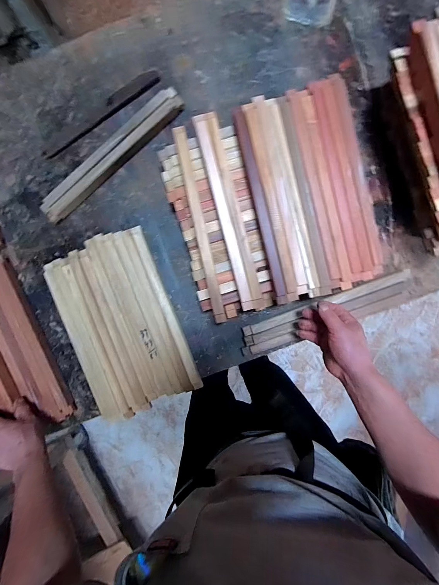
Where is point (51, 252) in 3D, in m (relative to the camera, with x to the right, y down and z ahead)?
(-0.365, -0.088, 0.553)

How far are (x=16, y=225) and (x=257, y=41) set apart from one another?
64.3cm

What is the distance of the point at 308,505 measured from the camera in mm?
275

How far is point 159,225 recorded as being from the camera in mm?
552

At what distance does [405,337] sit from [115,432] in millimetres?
1524

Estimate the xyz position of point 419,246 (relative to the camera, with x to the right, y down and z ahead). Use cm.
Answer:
(42.4, -9.8, 53.9)

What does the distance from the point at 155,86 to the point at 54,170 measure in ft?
0.916

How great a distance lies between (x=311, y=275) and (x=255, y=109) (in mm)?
312

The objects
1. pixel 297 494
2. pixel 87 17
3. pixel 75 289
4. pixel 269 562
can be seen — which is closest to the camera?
pixel 269 562

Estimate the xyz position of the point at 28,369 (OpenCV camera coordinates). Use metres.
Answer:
(-0.399, 0.161, 0.531)

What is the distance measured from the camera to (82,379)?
0.553 metres

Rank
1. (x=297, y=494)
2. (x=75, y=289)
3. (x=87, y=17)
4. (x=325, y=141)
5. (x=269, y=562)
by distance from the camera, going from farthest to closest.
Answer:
(x=87, y=17), (x=75, y=289), (x=325, y=141), (x=297, y=494), (x=269, y=562)

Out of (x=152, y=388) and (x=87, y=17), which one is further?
(x=87, y=17)

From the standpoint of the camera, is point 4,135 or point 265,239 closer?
point 265,239

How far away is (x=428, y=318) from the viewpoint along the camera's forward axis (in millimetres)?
1273

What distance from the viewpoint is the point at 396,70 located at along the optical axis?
0.428m

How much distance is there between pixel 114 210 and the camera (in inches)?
21.65

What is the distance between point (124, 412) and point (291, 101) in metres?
0.678

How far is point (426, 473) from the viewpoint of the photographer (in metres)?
0.315

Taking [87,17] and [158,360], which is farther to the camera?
[87,17]

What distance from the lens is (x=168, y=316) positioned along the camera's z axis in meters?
0.527

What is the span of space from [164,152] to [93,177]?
0.544ft

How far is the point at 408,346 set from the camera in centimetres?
127.9
